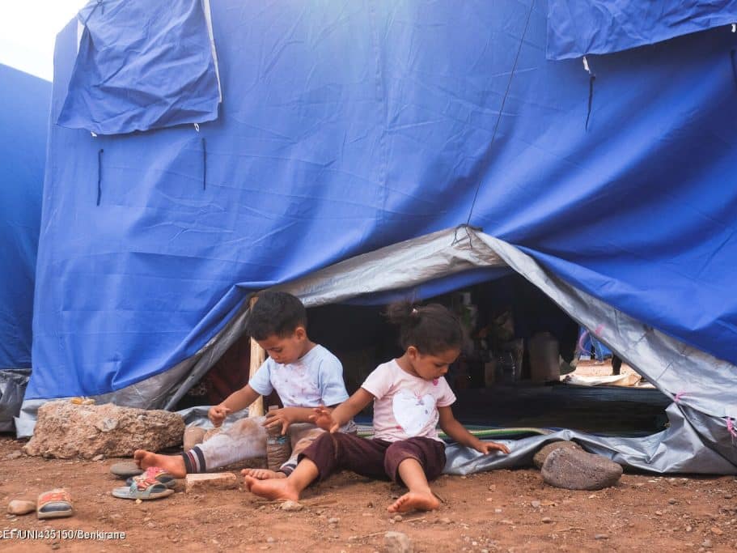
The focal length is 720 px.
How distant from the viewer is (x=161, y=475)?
254 centimetres

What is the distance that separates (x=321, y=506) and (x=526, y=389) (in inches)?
159

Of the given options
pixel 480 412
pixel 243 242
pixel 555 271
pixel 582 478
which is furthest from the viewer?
pixel 480 412

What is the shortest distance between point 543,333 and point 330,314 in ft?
9.64

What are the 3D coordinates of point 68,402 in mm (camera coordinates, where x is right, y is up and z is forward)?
(-1475, -620, 3525)

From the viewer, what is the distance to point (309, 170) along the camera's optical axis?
11.2ft

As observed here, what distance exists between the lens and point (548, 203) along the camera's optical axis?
2946mm

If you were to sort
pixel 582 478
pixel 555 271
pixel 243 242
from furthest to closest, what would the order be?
pixel 243 242 > pixel 555 271 > pixel 582 478

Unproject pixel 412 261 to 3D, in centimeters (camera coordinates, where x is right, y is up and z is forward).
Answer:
(20, 7, 318)

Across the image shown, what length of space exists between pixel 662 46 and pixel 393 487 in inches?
75.8

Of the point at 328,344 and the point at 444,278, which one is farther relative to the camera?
the point at 328,344

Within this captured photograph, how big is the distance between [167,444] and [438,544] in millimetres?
1919

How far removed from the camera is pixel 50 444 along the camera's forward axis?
3396mm

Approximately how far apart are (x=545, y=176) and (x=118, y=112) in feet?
7.45

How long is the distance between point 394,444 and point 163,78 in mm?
2251

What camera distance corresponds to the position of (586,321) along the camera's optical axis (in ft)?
9.37

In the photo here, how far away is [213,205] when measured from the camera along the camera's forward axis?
11.9 ft

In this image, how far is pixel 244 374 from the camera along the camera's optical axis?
4.07 metres

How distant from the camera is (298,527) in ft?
6.70

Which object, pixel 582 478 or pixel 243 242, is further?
pixel 243 242

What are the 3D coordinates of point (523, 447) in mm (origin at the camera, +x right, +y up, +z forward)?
(605, -669, 2824)

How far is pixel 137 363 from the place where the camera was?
3711 mm

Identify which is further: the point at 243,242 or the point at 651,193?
the point at 243,242
